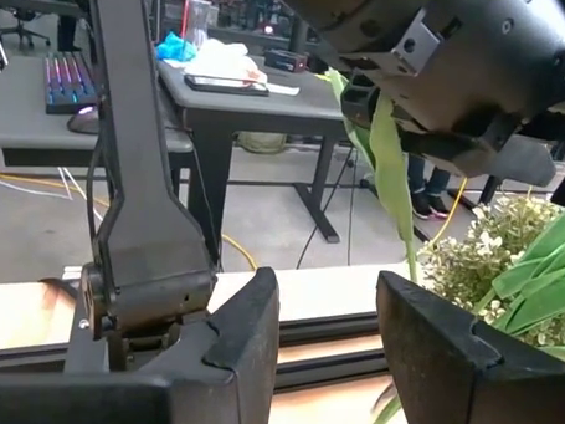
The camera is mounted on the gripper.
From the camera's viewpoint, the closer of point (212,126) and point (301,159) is point (212,126).
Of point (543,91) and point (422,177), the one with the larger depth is point (422,177).
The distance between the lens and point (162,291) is 0.270m.
